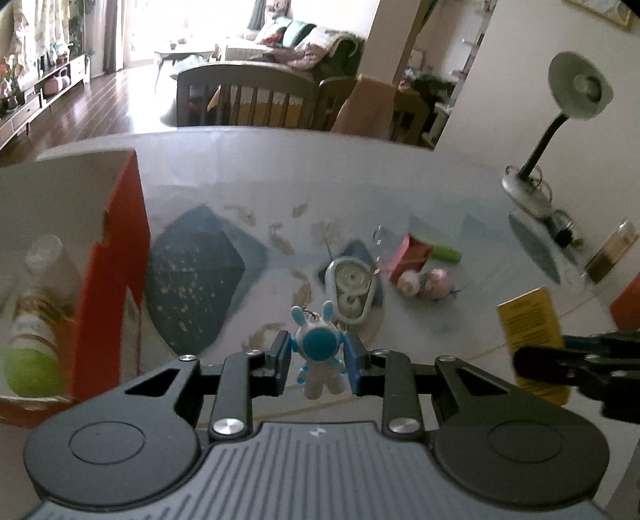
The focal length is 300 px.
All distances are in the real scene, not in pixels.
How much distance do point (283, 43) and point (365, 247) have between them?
3.09 meters

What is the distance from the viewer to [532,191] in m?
0.61

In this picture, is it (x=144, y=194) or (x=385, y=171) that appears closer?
(x=144, y=194)

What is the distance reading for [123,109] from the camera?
2.10 m

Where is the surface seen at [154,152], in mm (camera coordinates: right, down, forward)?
(-251, -179, 390)

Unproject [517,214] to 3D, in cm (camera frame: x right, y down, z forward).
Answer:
(44.1, -11.8, 55.1)

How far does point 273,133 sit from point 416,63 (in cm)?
509.7

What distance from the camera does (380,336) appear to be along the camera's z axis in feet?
0.90

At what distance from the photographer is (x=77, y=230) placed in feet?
0.78

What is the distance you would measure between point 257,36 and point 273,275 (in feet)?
14.02

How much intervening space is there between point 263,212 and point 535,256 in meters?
0.49

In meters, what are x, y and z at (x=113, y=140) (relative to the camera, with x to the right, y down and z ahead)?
(-0.349, -0.219, 0.394)

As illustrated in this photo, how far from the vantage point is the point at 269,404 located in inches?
8.27

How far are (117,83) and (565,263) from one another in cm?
428.5

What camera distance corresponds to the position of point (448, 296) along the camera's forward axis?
0.33 m

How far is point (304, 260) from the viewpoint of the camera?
31.5 cm

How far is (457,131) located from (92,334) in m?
1.33

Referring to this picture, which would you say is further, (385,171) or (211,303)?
(385,171)

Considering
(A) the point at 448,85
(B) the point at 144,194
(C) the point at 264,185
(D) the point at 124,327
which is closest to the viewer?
(D) the point at 124,327

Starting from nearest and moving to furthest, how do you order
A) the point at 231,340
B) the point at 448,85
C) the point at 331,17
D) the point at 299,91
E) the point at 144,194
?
the point at 231,340 < the point at 144,194 < the point at 299,91 < the point at 331,17 < the point at 448,85

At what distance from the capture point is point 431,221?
0.42 metres

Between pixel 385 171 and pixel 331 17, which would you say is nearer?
pixel 385 171

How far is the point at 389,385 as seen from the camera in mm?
85
